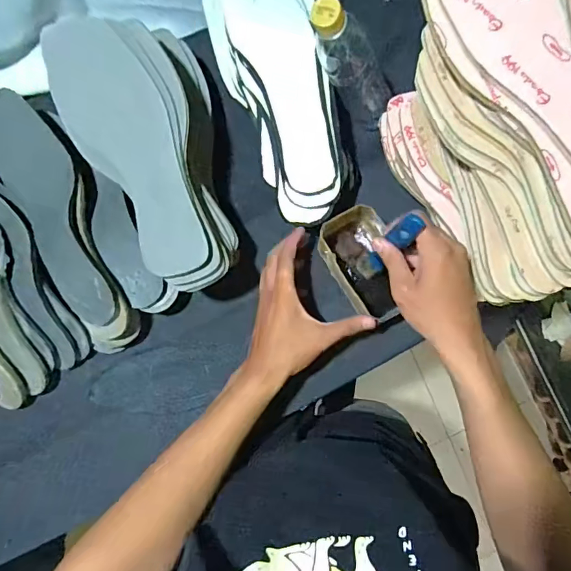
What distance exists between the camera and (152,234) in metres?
0.450

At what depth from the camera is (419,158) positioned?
0.482 meters

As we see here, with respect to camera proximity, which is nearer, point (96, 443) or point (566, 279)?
point (566, 279)

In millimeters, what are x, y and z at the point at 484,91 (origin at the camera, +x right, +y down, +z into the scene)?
(154, -147, 338)

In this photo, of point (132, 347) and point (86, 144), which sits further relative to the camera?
point (132, 347)

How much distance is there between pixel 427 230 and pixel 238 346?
264 mm

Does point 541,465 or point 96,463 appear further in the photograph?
point 96,463

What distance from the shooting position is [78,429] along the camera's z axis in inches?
20.86

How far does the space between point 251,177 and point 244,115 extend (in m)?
0.072

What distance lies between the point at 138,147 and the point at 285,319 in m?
0.216

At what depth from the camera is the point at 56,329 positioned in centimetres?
52.9

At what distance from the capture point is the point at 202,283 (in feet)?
1.505

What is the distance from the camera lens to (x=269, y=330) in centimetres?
46.7

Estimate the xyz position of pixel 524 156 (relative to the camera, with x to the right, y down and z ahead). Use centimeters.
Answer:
(19.9, -10.5, 35.5)

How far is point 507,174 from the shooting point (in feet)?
1.248

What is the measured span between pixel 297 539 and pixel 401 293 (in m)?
0.229

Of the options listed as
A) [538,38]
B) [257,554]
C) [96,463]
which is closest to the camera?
[257,554]

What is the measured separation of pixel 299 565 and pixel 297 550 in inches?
0.56

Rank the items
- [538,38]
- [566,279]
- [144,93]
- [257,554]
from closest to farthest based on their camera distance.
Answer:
[257,554], [538,38], [566,279], [144,93]

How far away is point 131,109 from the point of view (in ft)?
1.521

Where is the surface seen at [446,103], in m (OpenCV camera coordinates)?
(0.139, -0.152, 0.377)

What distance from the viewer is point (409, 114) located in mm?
484

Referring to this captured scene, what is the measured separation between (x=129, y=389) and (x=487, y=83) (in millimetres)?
476
